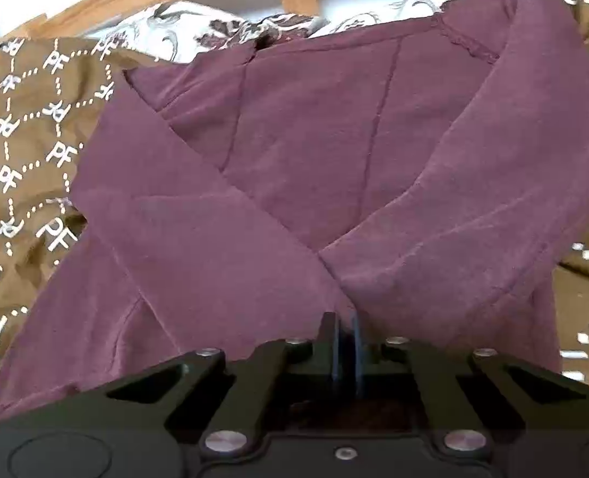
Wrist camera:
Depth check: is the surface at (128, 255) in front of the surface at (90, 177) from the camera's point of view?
Yes.

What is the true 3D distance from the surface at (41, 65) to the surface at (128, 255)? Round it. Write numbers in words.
Thirty-seven centimetres.

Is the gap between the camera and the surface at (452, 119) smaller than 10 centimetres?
No.

